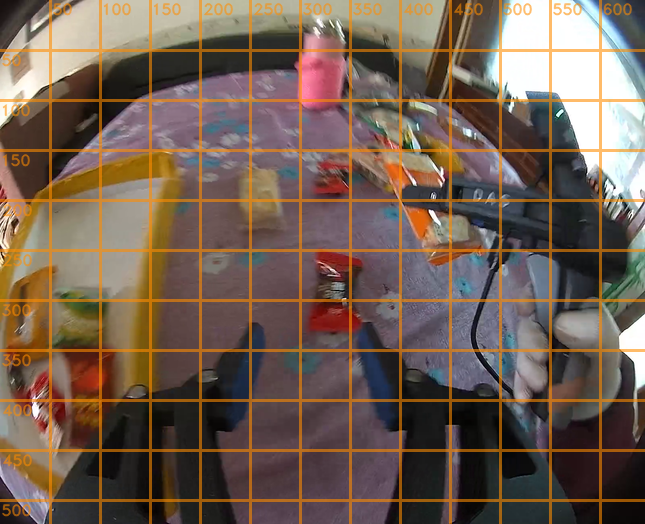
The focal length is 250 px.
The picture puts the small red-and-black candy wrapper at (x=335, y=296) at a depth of 172mm.
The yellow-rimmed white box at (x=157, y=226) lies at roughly 161mm from the camera.
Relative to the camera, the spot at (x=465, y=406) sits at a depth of 62mm.
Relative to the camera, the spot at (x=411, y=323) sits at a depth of 177mm.
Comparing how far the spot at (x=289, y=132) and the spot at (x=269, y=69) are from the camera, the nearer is the spot at (x=289, y=132).
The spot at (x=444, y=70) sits 1046mm from the camera.
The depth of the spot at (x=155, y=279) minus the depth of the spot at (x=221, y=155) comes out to -121mm.
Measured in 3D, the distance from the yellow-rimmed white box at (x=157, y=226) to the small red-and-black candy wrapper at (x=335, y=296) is 143mm.
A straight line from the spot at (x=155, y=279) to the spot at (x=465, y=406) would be 190mm long.
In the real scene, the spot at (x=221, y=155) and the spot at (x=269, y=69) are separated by 1234mm, point to point.
